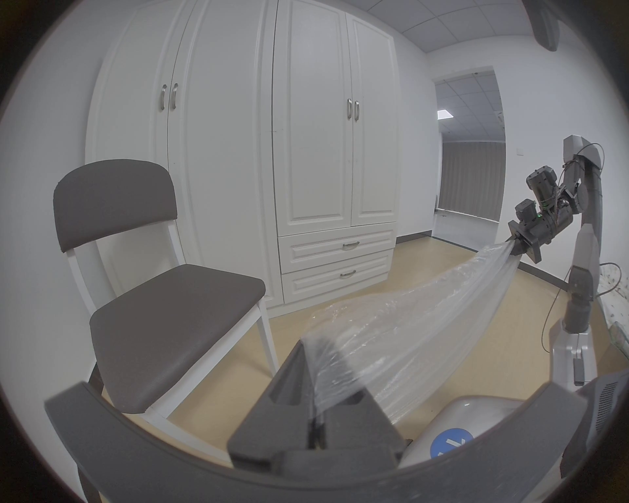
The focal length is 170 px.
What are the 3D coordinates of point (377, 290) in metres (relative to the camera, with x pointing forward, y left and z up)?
(1.099, -0.426, -0.259)

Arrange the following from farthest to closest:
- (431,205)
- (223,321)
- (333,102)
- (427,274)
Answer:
(431,205)
(427,274)
(333,102)
(223,321)

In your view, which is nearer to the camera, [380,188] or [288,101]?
[288,101]

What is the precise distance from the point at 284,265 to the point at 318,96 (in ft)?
2.61

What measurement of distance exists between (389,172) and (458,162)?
6532 mm

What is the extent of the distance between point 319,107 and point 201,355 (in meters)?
0.92

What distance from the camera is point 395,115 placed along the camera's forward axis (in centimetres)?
77.7

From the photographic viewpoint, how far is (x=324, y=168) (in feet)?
2.37

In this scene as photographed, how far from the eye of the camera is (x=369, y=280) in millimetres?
1115

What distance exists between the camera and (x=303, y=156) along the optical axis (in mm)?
664

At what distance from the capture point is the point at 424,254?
168.9 cm

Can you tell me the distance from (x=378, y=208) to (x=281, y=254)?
0.62 metres

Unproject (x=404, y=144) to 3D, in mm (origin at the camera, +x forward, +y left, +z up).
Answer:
(1560, -1003, 1208)

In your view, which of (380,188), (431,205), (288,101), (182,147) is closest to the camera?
(182,147)

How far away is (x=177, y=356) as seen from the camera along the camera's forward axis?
0.18m

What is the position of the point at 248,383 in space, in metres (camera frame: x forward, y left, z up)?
(0.517, 0.247, -0.492)

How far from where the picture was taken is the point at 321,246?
2.777ft

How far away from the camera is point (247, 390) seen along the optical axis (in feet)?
1.60

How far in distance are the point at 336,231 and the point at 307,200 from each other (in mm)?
221

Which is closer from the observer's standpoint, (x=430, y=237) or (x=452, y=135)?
(x=430, y=237)

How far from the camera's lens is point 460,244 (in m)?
1.96

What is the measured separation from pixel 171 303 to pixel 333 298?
0.87m
